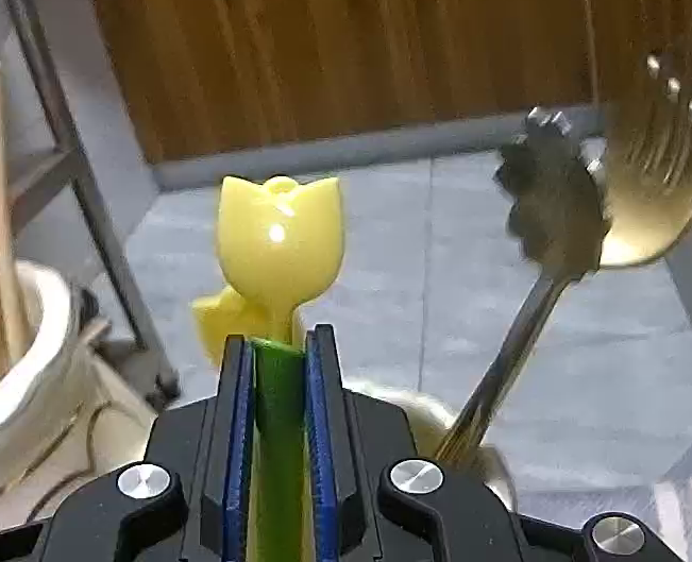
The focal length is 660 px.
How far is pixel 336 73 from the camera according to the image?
4.959 feet

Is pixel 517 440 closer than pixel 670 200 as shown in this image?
No

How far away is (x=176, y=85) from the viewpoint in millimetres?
1579

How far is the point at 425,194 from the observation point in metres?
1.482

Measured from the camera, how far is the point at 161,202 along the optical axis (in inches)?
68.46

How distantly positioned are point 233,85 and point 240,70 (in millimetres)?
45

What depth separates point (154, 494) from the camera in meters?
0.078

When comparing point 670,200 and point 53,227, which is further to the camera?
point 53,227

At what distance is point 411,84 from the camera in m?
1.505

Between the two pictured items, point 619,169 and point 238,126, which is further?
point 238,126

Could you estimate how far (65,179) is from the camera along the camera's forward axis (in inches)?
31.53

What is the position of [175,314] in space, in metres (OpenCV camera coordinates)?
(-0.337, 0.072, 1.277)

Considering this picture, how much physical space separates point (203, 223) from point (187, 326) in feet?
1.380

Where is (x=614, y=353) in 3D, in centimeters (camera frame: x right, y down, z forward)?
(41.6, 12.0, 95.4)

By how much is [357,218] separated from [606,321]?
63.6cm

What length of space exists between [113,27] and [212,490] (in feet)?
5.471

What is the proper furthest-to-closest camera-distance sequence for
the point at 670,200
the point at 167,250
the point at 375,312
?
1. the point at 167,250
2. the point at 375,312
3. the point at 670,200

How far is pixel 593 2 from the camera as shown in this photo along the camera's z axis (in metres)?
1.291

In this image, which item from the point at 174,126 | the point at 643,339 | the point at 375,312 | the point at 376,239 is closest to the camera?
the point at 643,339

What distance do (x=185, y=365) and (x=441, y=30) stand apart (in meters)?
0.928

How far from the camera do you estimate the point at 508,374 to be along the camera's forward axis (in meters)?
0.118

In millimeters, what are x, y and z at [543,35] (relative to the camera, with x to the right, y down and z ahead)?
(468, -552, 1392)

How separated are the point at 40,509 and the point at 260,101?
1552 millimetres
